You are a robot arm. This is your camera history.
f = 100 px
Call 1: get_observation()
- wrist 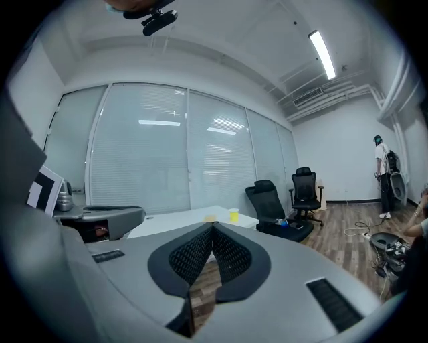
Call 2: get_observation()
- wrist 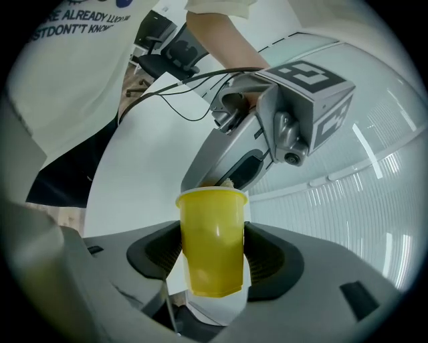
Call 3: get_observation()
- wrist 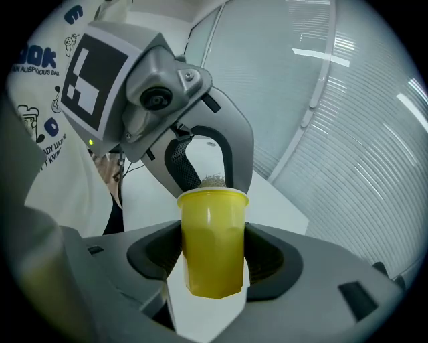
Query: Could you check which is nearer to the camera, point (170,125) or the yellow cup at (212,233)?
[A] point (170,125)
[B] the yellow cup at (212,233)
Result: B
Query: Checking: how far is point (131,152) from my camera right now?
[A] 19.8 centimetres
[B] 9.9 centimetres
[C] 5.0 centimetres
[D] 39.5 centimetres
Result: B
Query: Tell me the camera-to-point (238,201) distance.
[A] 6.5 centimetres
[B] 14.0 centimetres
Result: A
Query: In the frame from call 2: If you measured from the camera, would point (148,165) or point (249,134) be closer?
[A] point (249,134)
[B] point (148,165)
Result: A
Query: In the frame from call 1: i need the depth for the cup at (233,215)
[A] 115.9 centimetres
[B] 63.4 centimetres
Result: B
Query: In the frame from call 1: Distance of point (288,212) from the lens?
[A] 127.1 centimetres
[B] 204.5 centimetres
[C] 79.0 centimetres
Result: B
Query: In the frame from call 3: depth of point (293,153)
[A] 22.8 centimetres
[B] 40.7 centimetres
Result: B
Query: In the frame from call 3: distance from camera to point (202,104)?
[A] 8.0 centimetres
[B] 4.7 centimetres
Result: A
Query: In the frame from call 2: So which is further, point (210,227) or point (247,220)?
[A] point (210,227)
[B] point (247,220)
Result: B
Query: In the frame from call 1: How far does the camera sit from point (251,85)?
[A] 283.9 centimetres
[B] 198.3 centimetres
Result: B
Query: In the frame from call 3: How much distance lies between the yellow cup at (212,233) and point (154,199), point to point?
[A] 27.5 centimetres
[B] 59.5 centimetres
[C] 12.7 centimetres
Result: A
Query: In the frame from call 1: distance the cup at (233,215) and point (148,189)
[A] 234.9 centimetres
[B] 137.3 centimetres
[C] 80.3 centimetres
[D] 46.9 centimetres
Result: C
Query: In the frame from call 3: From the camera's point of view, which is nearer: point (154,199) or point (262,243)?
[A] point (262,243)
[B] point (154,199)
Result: A
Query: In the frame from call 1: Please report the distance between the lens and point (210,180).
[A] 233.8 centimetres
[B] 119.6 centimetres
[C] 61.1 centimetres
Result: B
